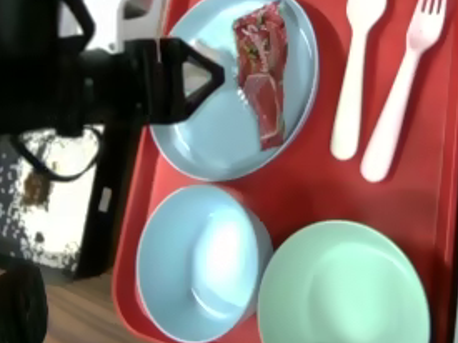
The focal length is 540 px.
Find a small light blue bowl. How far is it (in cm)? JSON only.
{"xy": [205, 238], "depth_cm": 46.9}
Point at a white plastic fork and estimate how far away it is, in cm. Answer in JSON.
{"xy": [428, 20], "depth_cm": 40.9}
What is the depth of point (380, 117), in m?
0.41
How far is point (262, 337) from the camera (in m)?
0.37
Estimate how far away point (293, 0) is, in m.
0.47
